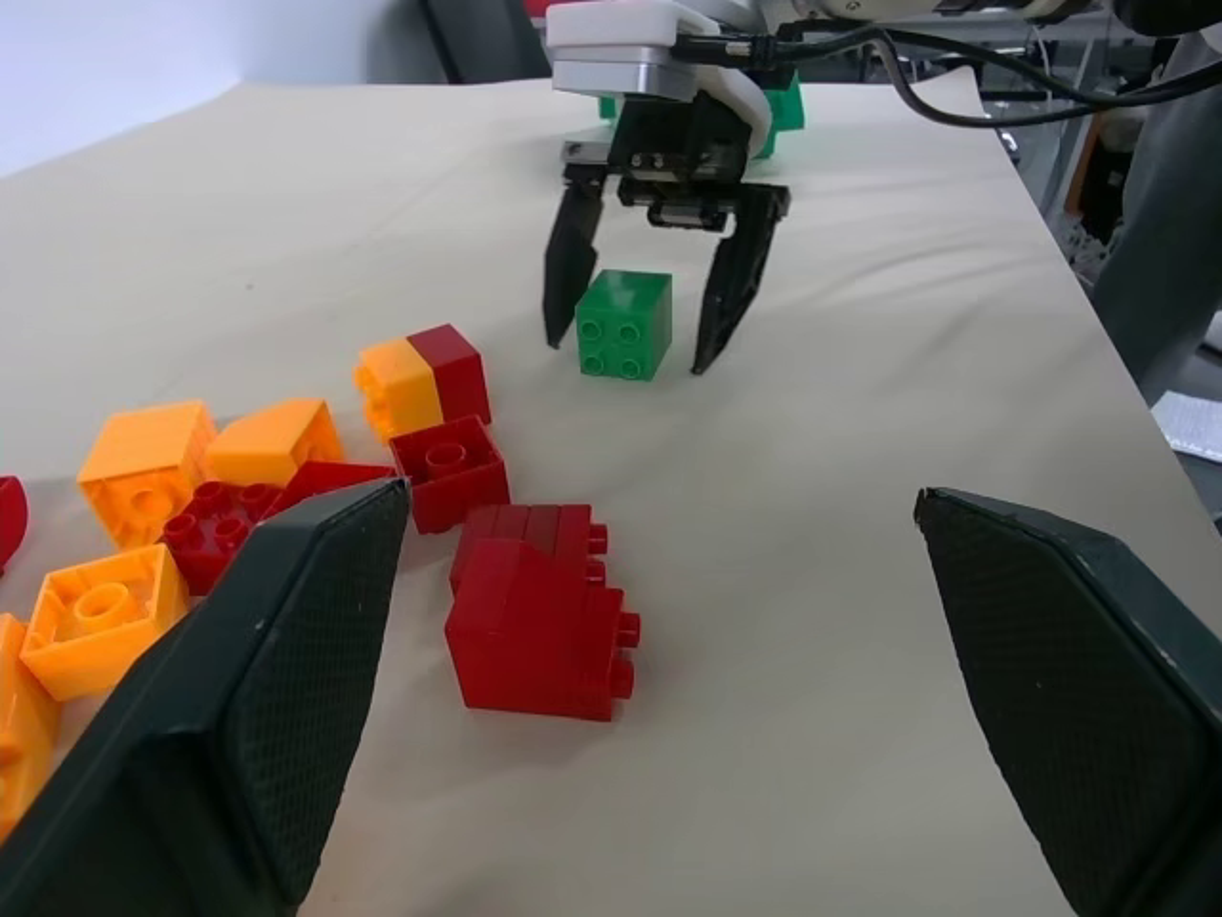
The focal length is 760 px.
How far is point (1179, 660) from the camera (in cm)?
6.1
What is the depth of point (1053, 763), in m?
0.073
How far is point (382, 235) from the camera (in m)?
0.465
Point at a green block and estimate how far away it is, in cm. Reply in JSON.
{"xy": [625, 304], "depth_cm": 29.7}
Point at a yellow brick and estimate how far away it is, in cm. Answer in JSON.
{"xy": [396, 383], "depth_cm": 25.4}
